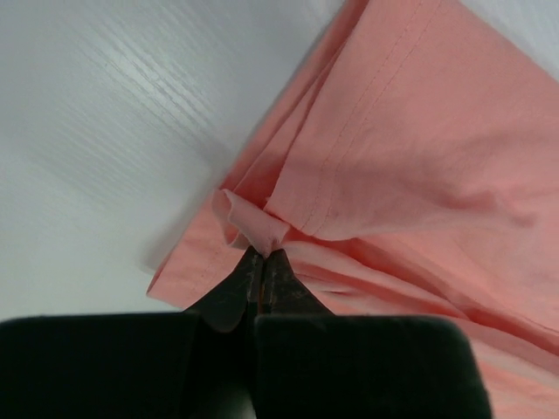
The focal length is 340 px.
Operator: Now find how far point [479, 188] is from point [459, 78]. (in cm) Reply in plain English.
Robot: I get 5.2 cm.
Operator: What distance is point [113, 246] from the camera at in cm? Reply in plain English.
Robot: Maybe 18.2 cm.
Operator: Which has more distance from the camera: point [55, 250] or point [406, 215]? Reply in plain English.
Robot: Point [55, 250] is deeper.
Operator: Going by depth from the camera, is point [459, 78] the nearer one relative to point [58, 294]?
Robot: yep
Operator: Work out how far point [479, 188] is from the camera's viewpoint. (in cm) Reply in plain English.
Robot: Looks like 15.8 cm.
